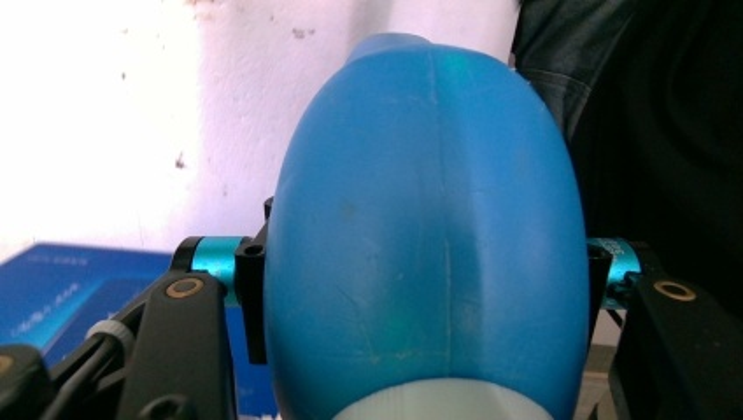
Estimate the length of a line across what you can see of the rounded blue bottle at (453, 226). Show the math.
Real span: about 5.8 cm
Edges: (270, 226), (582, 226)
Apparent span = 582 - 270 = 312 px
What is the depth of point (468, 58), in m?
0.079
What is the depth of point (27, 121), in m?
0.297
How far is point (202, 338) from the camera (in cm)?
6.1
